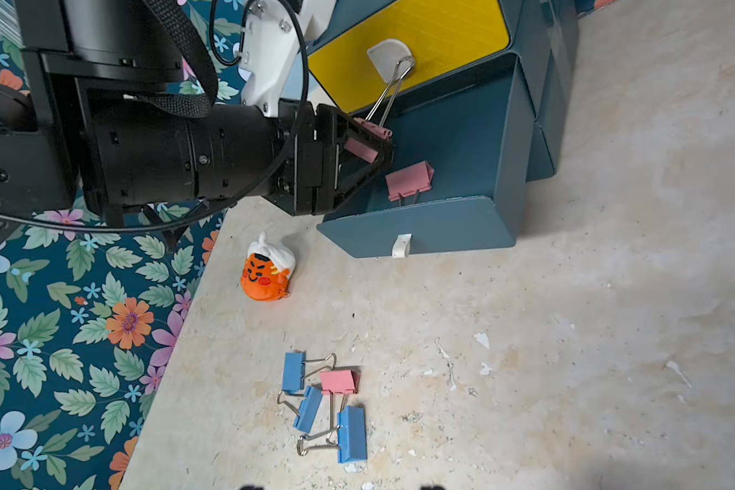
Input: If someone at the camera is told to take the leftmost of the two, which do they pick, the pink clip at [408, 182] or the orange toy?
Output: the orange toy
Input: If the camera's view of one object were obstructed by the other after lining them up, which would be getting obstructed, the orange toy or the pink clip?
Output: the orange toy
Input: In image coordinates where y increases downward, which object has the bigger y value: the orange toy or the pink clip?
Output: the orange toy
Input: Of the orange toy and the pink clip, is the orange toy the one that isn't nearer the camera?
Output: yes
Input: To avoid crossing, the arm entering from the image's right edge should take which object, the orange toy or the pink clip?
Output: the pink clip
